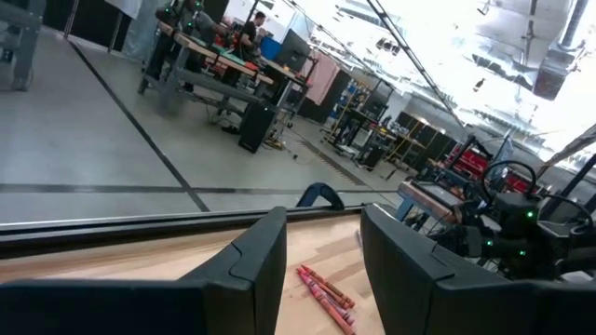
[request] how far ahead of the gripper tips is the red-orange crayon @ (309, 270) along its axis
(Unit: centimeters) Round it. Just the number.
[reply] 27
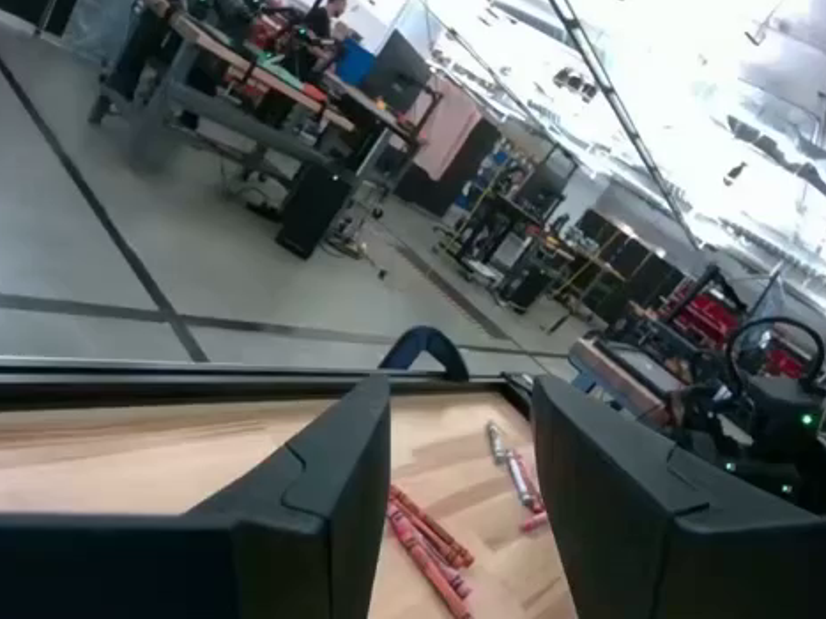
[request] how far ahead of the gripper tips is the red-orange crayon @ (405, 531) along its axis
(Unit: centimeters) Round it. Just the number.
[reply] 23
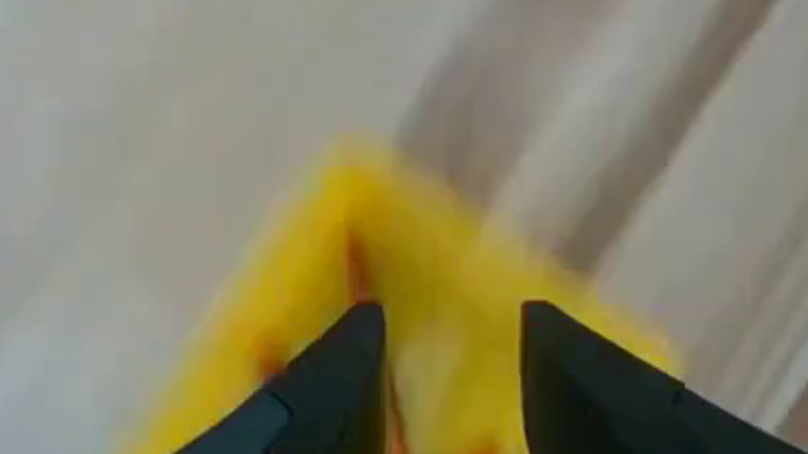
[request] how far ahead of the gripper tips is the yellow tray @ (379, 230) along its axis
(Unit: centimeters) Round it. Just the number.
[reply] 12
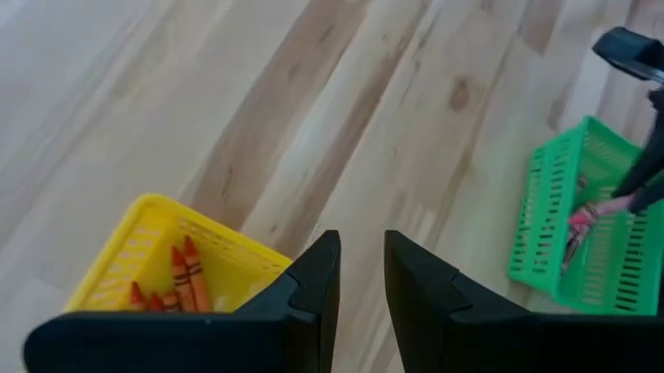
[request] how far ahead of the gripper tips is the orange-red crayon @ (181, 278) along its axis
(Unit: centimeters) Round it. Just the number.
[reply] 8
